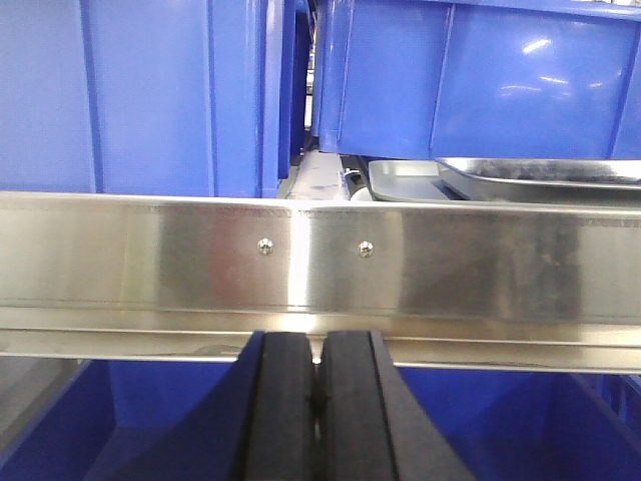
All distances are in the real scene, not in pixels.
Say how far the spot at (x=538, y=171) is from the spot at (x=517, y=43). About 132 mm apart.
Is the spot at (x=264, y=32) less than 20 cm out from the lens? No.
